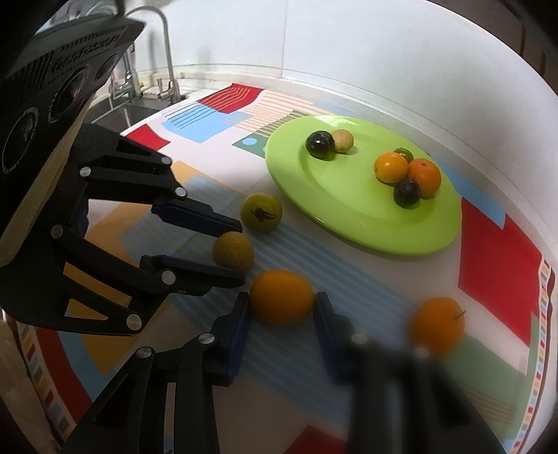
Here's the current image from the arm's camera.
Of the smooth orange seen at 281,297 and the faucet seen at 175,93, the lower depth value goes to the smooth orange.
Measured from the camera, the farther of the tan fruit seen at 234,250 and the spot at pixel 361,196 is the spot at pixel 361,196.
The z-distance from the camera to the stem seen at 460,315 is 9.0 cm.
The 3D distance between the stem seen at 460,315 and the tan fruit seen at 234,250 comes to 14.3 cm.
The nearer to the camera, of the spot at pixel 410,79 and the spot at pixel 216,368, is the spot at pixel 216,368.
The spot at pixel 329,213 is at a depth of 15.5 cm.
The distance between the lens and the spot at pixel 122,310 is 6.6 cm.
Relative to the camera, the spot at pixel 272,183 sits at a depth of 19.1 cm.
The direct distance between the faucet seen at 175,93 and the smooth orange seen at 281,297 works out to 47.4 cm.
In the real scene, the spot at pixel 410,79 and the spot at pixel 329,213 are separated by 24.3 cm, point to point.
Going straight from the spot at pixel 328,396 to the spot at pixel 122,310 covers 11.4 cm.
